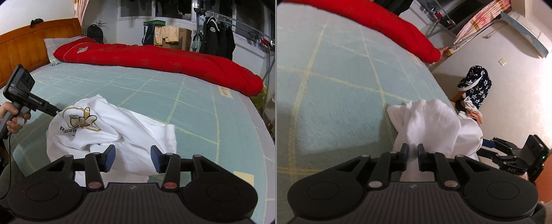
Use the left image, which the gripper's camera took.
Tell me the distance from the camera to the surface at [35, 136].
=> ~28.6 cm
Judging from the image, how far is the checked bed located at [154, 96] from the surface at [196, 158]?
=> ~39.4 cm
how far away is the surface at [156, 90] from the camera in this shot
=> ~50.3 cm
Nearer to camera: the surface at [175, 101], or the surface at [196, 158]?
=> The surface at [196, 158]
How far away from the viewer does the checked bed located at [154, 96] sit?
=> ~46.0 cm
